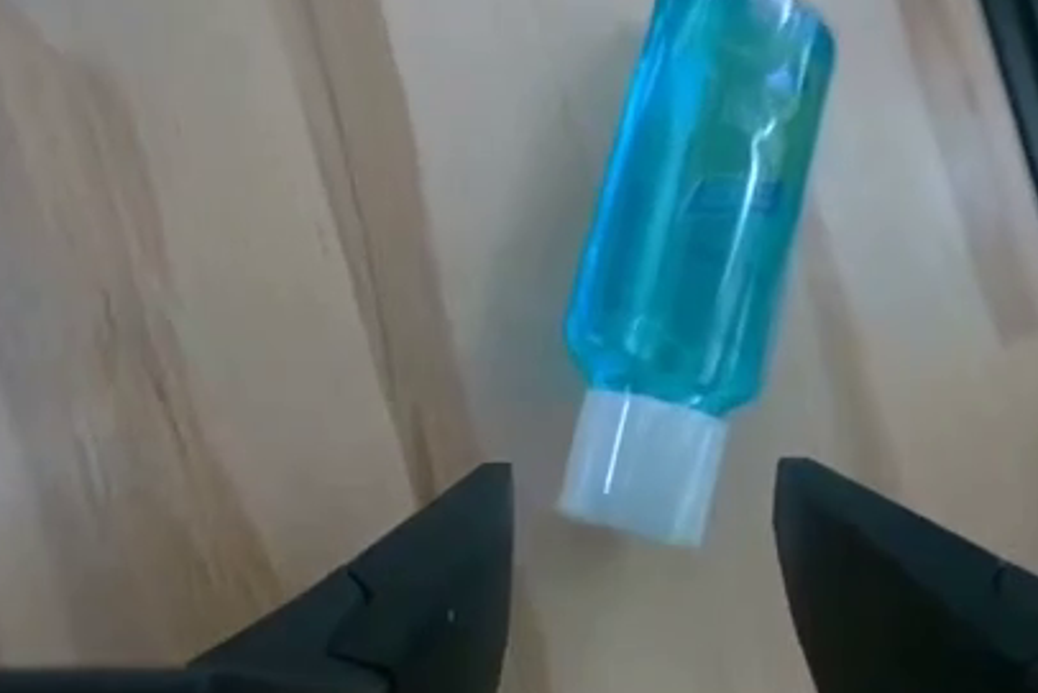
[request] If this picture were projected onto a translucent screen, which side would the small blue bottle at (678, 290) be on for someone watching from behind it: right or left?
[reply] Left
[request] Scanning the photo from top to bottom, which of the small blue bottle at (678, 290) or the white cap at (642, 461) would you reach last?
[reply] The white cap
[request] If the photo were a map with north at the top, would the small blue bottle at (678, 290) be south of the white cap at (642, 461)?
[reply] No
